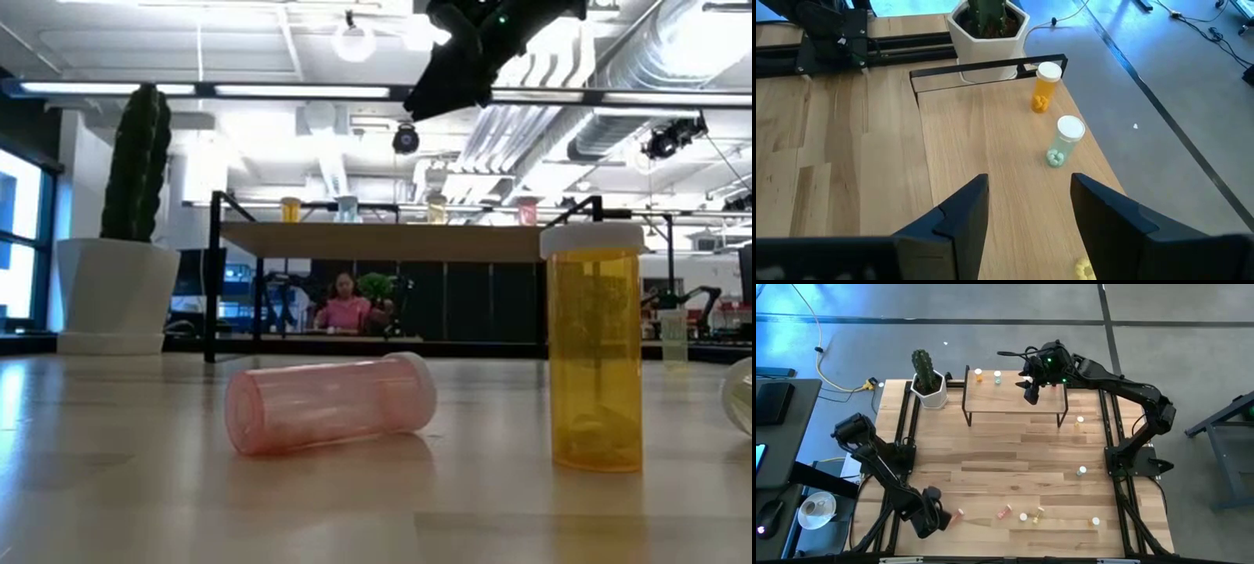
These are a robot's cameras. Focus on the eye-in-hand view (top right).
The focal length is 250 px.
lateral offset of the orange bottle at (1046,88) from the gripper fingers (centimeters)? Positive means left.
-2.9
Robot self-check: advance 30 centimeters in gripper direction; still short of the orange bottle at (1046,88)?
No.
